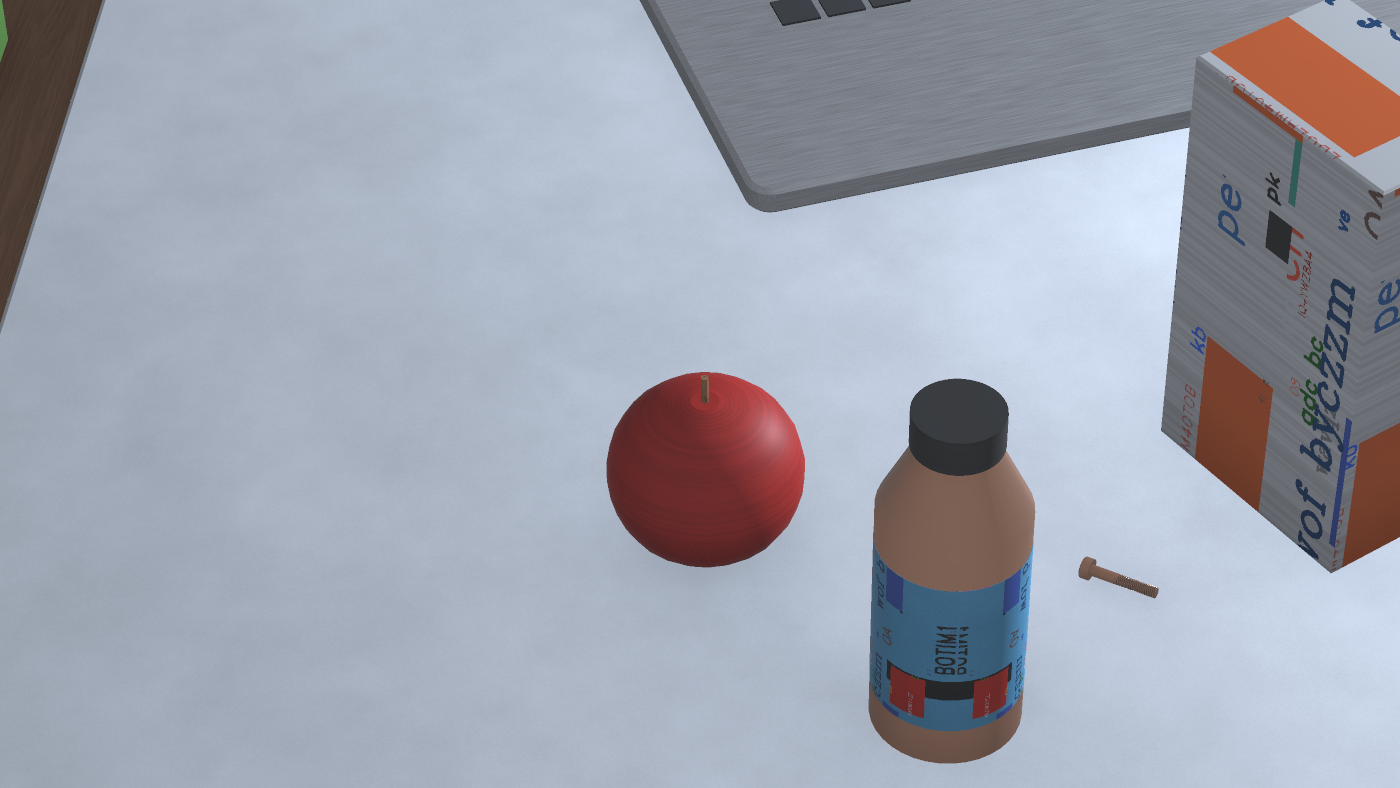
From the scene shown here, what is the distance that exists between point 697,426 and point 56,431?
245 mm

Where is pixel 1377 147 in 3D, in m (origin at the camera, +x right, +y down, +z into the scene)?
(0.212, -0.077, 1.186)

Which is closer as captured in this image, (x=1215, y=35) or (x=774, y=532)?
(x=774, y=532)

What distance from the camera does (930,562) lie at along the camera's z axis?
1.155 m

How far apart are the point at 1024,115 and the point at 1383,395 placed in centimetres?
26.3

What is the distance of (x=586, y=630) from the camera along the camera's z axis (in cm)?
125.9

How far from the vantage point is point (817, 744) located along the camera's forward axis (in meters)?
1.218

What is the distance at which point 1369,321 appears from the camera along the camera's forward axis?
1203mm

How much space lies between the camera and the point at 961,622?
1.170 meters

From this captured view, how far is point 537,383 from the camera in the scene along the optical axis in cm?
135.4

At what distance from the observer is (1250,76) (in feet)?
3.986

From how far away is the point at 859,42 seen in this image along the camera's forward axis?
148.9cm

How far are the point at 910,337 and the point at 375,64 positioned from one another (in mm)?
267

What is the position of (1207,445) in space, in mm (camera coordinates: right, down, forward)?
(176, 18, 1309)

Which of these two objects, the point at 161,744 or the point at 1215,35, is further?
the point at 1215,35

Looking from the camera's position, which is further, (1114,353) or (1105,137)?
(1105,137)

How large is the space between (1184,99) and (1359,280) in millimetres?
274

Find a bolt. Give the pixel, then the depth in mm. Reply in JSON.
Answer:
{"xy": [1114, 578], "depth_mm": 1268}
